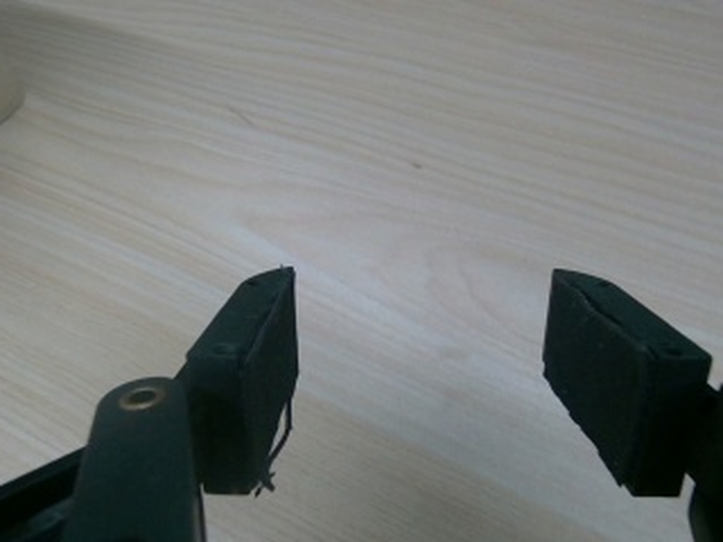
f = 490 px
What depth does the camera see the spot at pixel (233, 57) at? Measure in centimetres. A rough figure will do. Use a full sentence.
The range from the camera to the spot at pixel (233, 57) is 27 centimetres.

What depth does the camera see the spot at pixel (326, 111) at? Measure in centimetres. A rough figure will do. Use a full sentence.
The range from the camera to the spot at pixel (326, 111) is 24 centimetres.

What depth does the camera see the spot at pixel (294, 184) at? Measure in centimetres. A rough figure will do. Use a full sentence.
The range from the camera to the spot at pixel (294, 184) is 21 centimetres.

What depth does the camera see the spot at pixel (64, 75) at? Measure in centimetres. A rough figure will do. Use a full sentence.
The range from the camera to the spot at pixel (64, 75) is 27 centimetres.

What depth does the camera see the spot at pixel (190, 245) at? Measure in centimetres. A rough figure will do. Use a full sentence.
The range from the camera to the spot at pixel (190, 245) is 20 centimetres.

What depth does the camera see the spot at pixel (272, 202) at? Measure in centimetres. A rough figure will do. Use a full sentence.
The range from the camera to the spot at pixel (272, 202) is 21 centimetres.

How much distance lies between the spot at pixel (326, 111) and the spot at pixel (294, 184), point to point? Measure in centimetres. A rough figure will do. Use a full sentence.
Measured point to point, the spot at pixel (326, 111) and the spot at pixel (294, 184) are 5 centimetres apart.

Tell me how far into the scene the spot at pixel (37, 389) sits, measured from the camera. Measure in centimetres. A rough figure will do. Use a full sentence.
The spot at pixel (37, 389) is at a depth of 17 centimetres.

